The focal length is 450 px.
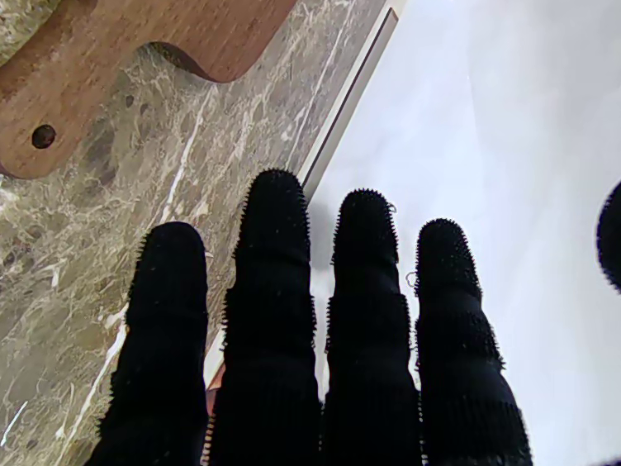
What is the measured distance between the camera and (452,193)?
577 mm

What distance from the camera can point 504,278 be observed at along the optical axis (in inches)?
21.33

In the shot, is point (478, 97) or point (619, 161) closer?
point (619, 161)

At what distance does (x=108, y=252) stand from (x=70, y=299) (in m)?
0.032

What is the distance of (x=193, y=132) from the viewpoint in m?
0.308

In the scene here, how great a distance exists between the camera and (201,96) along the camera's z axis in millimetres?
296

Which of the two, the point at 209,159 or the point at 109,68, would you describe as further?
the point at 209,159

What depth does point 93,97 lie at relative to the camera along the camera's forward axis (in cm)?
20.4

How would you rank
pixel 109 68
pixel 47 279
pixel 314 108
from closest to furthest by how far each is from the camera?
pixel 109 68 → pixel 47 279 → pixel 314 108

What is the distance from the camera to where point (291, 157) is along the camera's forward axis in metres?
0.493

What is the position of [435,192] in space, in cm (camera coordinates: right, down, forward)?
(16.7, -5.3, 58.2)

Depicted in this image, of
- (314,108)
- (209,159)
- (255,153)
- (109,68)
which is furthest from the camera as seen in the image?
(314,108)

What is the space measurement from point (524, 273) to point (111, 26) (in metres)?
0.506

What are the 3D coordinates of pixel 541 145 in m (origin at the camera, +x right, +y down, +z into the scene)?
(0.303, -0.115, 0.553)

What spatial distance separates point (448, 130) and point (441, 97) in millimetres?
49

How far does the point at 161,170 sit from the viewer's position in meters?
0.298

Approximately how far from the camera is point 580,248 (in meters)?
0.521

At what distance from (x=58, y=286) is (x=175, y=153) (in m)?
0.101

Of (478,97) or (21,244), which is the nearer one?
(21,244)

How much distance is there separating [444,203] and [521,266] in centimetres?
12.6

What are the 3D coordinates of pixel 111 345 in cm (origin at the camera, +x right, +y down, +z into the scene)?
(-13.6, 7.8, 34.0)

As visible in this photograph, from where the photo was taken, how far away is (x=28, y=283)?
24.1 cm

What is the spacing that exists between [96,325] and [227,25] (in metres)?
0.203
